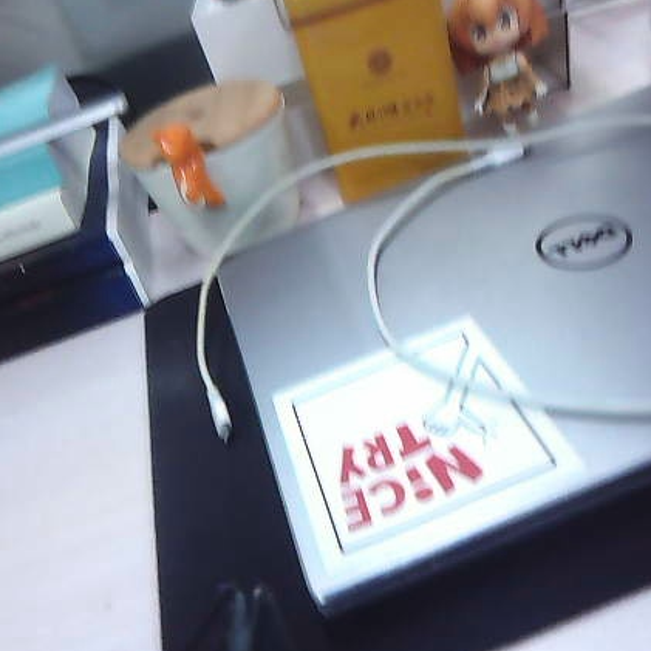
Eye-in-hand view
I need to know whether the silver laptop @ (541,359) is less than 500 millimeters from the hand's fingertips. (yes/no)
yes

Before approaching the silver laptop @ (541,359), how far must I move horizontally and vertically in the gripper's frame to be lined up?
93 millimeters to the right / 73 millimeters down

